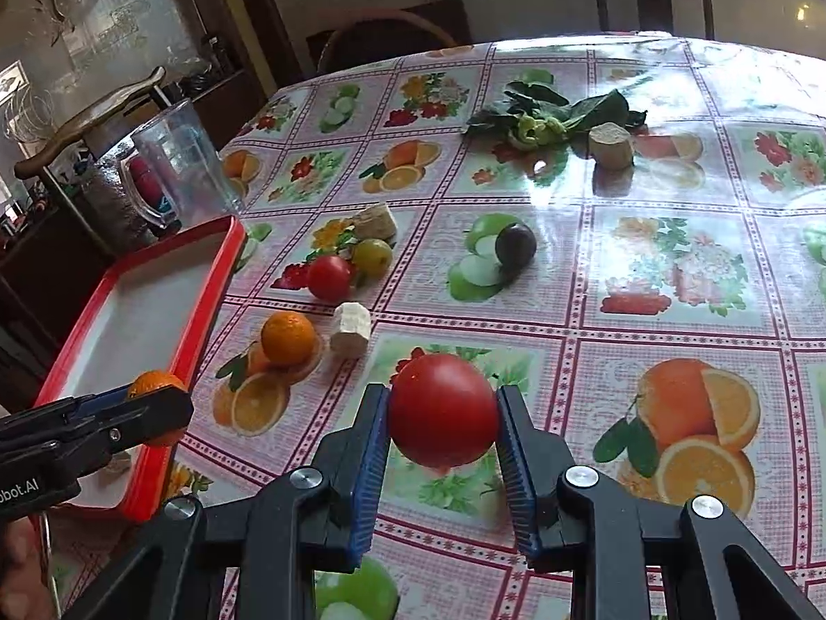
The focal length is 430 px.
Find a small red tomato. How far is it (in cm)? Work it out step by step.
Location: (329, 273)
Edges: (330, 255), (330, 302)
Span in pixels = 302 - 255 = 47 px
Actual span ~ 3.1 cm
Depth = focal length * actual span / span in pixels = 430 * 3.1 / 47 = 28.4 cm
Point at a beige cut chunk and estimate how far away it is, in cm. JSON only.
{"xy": [611, 145], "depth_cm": 30.2}
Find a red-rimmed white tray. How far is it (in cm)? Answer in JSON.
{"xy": [151, 307], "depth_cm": 35.7}
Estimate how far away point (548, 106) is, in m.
0.385
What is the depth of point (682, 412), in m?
0.170
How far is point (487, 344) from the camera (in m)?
0.232
